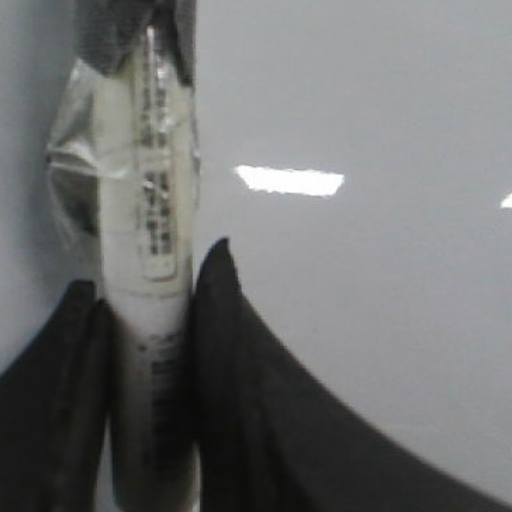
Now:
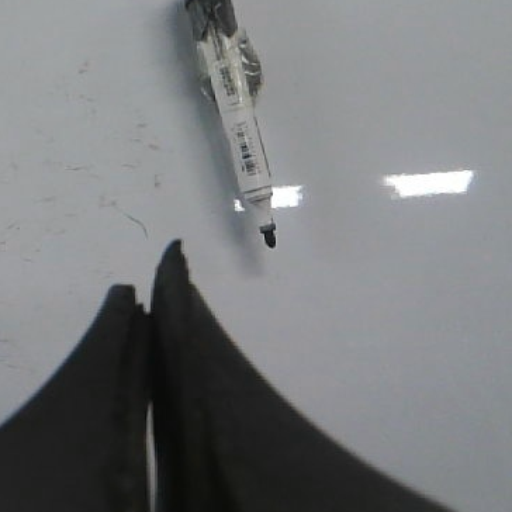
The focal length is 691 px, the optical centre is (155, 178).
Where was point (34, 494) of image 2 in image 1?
on the gripper
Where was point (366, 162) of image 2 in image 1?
out of view
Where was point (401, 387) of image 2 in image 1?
out of view
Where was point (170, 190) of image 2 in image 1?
out of view
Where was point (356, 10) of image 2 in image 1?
[446, 277]
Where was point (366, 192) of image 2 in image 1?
out of view
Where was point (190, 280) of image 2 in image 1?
on the gripper
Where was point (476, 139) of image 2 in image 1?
out of view
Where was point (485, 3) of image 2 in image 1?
out of view
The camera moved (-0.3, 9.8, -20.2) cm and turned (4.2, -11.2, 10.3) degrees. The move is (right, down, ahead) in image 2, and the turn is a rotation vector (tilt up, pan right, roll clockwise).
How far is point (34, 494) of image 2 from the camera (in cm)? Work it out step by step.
Same point in image 1: it moves with the camera, so can't triangulate
Depth by eye ≈ 5.6 cm
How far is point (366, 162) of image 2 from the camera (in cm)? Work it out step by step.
Same point in image 1: out of view, so can't triangulate
Depth by eye ≈ 32.1 cm
